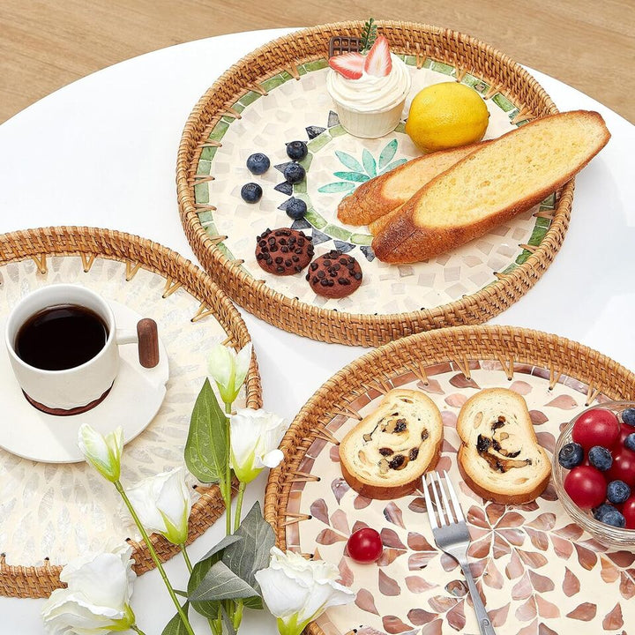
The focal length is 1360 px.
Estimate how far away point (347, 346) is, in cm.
99.5
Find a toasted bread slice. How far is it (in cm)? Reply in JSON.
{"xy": [492, 186], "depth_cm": 103.3}
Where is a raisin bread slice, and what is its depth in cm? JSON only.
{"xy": [501, 448], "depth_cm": 92.1}
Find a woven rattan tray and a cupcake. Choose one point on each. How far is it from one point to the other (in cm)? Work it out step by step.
Woven rattan tray: at (307, 114), depth ≈ 111.3 cm
Cupcake: at (369, 90), depth ≈ 106.4 cm
Offset in the image plane ≈ 5.0 cm
Depth offset = 111.3 - 106.4 = 4.9 cm
Total distance = sqrt(offset in the image plane^2 + depth offset^2) = sqrt(5.0^2 + 4.9^2) = 7.0 cm
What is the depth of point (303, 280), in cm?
101.0
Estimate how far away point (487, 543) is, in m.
0.89
